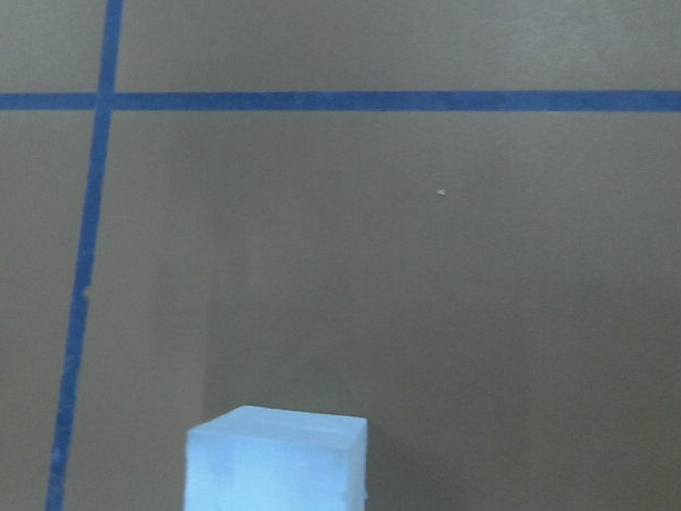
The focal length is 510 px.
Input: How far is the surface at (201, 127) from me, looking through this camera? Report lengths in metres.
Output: approximately 0.270 m
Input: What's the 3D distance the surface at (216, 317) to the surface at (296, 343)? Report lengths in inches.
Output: approximately 1.7 in
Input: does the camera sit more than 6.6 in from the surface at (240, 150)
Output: yes
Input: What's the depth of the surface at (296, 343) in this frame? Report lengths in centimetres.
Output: approximately 24.8 cm
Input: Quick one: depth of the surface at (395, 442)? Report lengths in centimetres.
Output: approximately 23.4 cm
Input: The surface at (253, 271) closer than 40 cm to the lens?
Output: yes
